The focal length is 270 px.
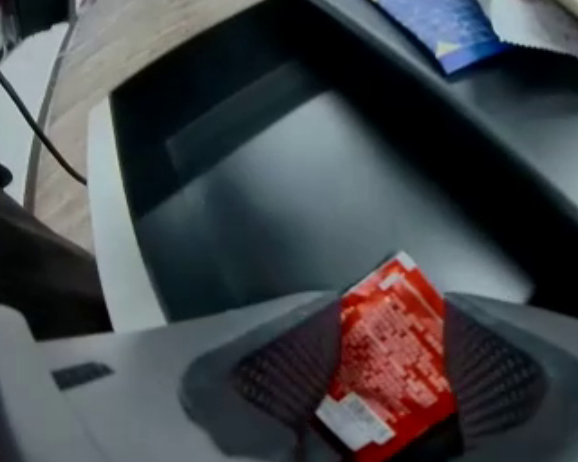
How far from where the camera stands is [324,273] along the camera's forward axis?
5.45 inches

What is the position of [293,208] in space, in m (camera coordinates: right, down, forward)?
(0.002, -0.012, 0.151)

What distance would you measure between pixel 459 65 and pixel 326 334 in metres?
0.118

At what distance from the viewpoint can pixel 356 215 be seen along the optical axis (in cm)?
13.9

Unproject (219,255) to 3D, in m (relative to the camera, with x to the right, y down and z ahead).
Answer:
(-0.037, 0.013, 0.158)

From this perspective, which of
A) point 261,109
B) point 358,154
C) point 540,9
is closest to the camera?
point 540,9

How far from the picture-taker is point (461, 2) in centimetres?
7.7

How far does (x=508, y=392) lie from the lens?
0.199ft

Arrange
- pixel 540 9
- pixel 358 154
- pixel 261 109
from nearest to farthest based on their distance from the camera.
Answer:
pixel 540 9, pixel 358 154, pixel 261 109

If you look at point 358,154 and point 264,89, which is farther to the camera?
point 264,89

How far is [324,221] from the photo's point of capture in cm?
14.4

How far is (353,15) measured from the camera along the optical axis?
0.098m

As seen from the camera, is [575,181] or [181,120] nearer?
[575,181]

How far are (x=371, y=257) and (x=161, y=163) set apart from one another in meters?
0.147

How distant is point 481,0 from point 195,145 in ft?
0.596

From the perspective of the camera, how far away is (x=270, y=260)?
0.490 ft

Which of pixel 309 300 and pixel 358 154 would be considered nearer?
pixel 309 300

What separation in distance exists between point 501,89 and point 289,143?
12.0 cm

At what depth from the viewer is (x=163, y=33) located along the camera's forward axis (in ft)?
5.386

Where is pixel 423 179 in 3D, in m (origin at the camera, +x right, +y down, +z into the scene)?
(0.070, -0.025, 0.130)

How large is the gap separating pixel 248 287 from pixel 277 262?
0.020 meters

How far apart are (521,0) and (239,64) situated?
6.57 inches

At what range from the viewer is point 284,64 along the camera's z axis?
0.580ft
